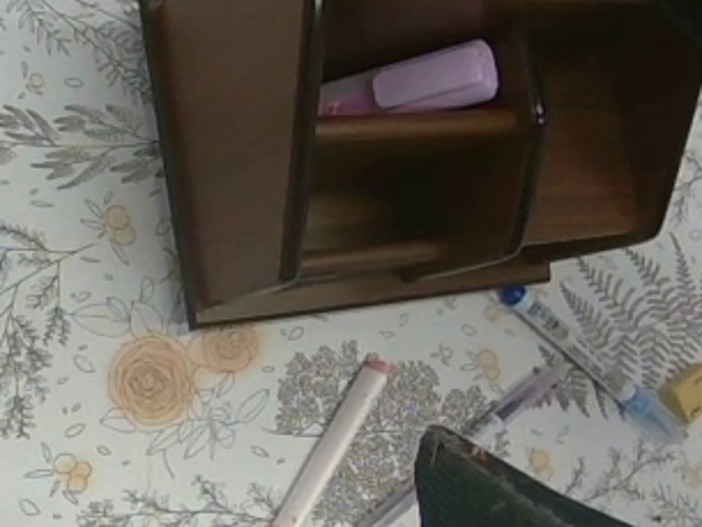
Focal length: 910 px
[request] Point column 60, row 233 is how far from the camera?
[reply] That's 36.8 cm.
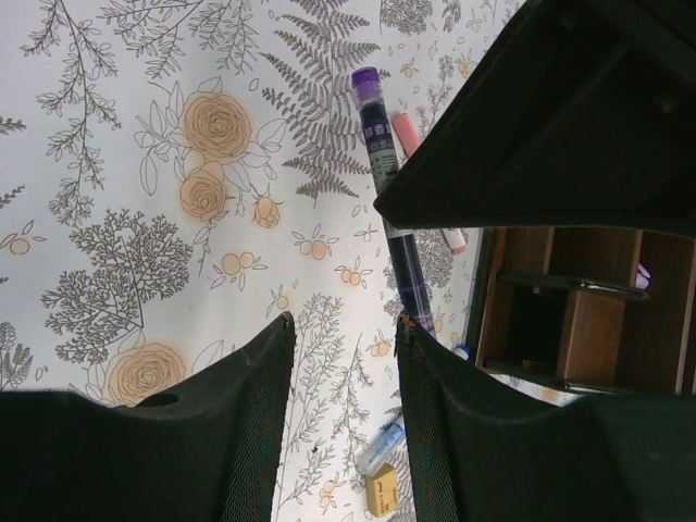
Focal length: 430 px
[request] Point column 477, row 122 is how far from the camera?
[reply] That's 11.7 cm.
